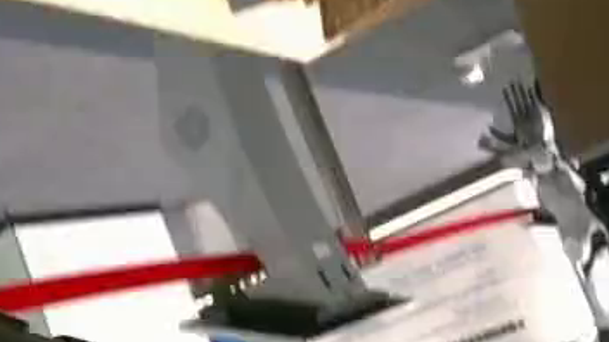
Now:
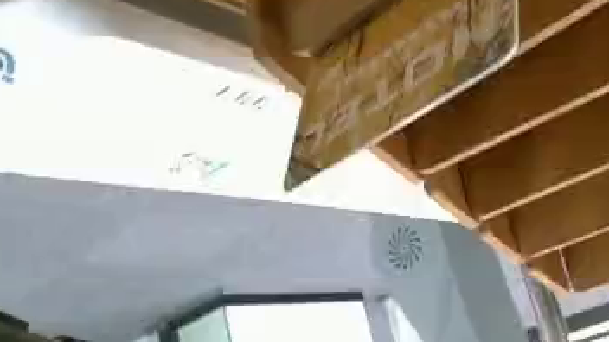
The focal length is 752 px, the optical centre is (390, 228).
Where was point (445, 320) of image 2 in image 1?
[240, 193]
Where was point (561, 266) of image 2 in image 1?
out of view
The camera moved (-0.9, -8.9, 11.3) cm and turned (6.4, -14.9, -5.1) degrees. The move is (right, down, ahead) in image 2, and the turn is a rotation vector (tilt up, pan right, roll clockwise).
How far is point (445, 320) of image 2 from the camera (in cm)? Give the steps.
Match in image 1: (240, 193)
Lens distortion: small
With the camera's turn undone = (240, 193) rotated by (-6.4, 14.9, 5.1) degrees = (437, 273)
Disparity in y = 273 − 320 = -47 px
Pixels from centre = 273 − 228 = 45 px
Depth = (focal length × move down − pixels from centre × move ahead) / disparity = (752 × (-8.9) − 45 × 11.3) / (-47) = (-6692.8 − 508.5) / (-47) = -7201.3 / (-47) = 153.2 cm
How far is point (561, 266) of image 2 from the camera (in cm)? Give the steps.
Match in image 1: out of view, so can't triangulate
Estimated depth ≈ 25.2 cm
